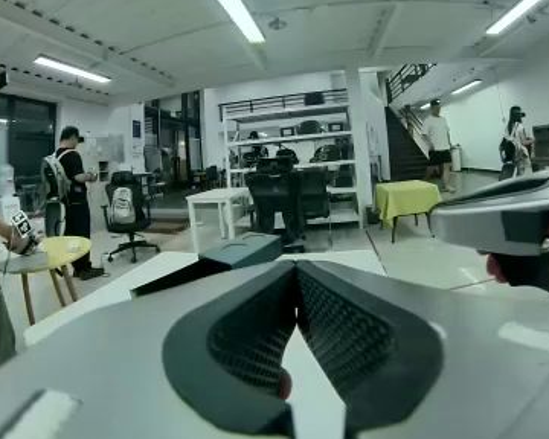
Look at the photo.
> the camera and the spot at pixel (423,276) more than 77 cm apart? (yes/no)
yes
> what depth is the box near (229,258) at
0.680 m
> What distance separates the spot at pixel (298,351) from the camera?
0.424 m
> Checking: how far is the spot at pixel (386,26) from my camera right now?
2.007 m
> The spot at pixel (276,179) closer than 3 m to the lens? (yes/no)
yes
